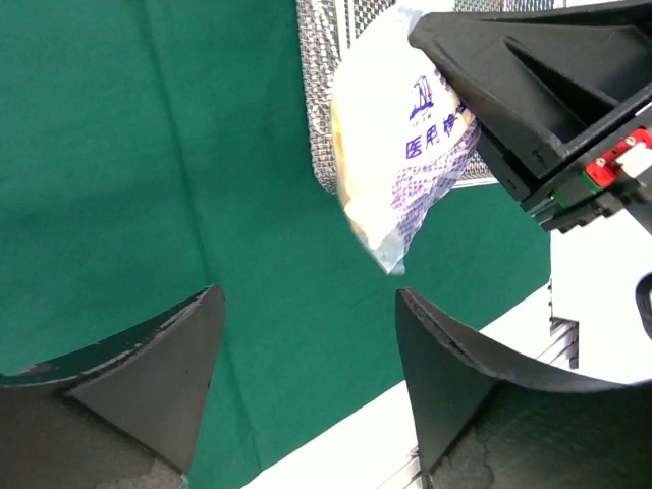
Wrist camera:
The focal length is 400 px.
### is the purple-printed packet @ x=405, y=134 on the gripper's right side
yes

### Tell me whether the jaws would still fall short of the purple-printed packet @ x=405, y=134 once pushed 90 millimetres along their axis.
no

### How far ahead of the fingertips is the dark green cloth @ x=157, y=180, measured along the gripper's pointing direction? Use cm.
13.7 centimetres

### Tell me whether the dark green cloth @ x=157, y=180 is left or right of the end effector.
left

